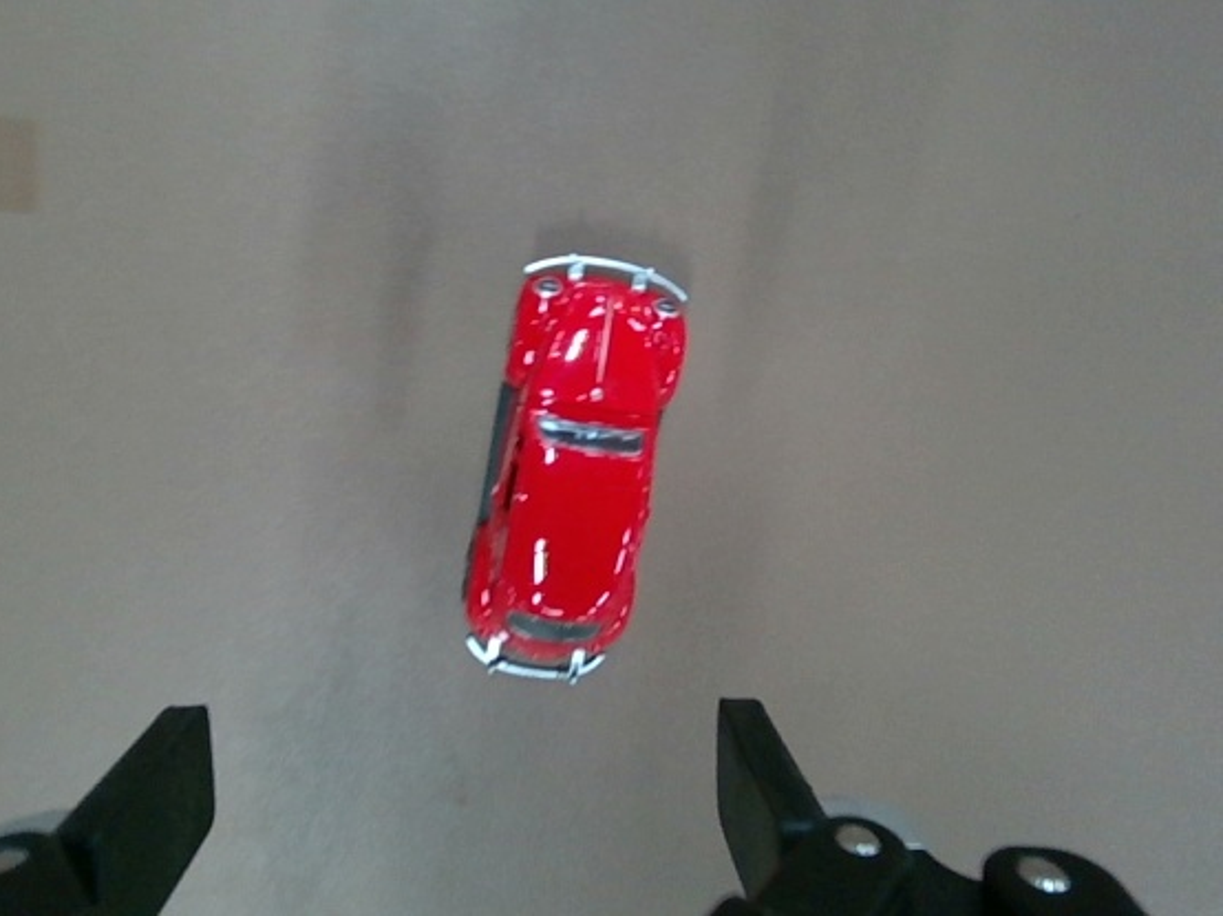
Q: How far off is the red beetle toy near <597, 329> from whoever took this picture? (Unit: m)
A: 0.21 meters.
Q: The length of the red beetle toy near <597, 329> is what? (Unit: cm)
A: 12 centimeters.
